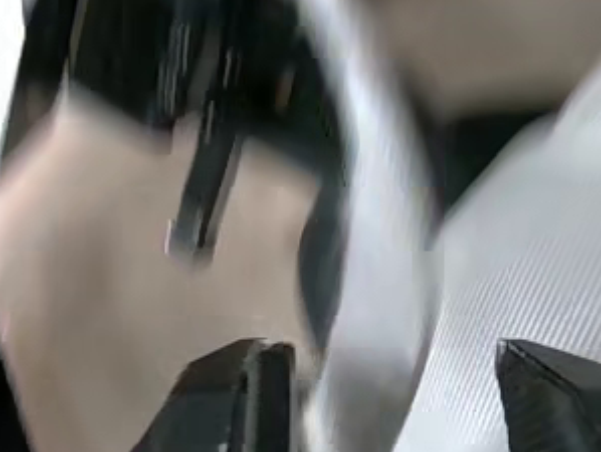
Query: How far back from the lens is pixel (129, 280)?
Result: about 28.4 centimetres
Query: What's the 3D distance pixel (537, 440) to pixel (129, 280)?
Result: about 22.0 centimetres
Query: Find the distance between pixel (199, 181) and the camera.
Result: about 20.9 centimetres
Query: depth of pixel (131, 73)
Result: about 17.6 centimetres
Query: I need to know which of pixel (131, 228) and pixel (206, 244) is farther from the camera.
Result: pixel (131, 228)
